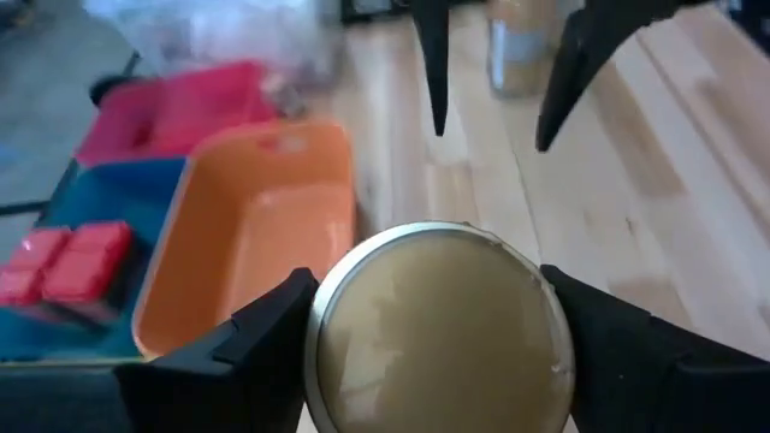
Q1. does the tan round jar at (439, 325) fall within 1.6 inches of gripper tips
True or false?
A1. True

